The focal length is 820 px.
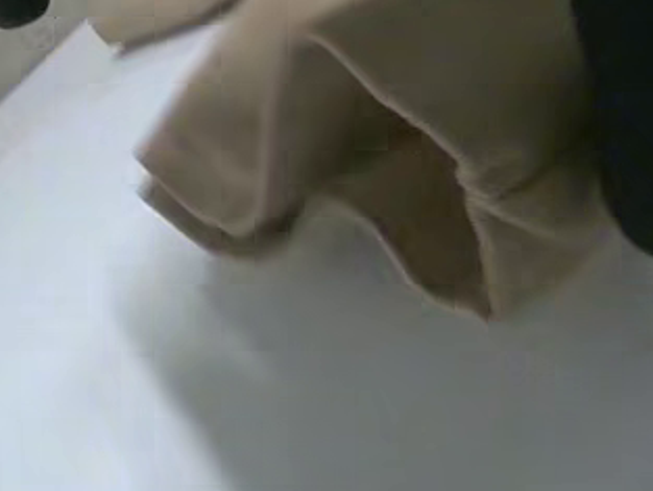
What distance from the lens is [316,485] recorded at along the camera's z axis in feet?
0.535

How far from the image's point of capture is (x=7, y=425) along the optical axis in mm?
249

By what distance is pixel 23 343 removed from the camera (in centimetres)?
28.2

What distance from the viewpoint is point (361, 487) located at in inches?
6.17

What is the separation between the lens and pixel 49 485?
214 mm
